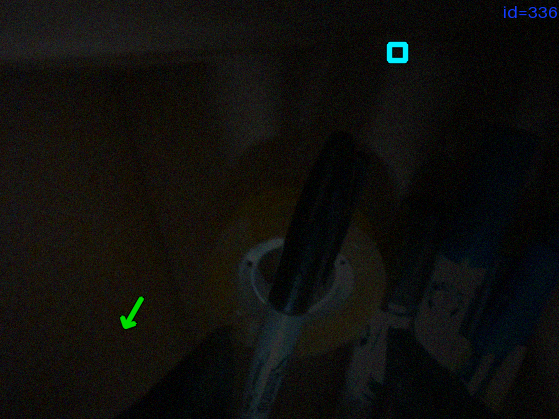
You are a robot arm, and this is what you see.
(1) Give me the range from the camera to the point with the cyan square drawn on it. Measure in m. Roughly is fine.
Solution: 0.11 m.
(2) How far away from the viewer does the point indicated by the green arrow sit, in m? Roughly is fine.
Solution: 0.11 m.
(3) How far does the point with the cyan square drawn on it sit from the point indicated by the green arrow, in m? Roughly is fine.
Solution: 0.11 m.
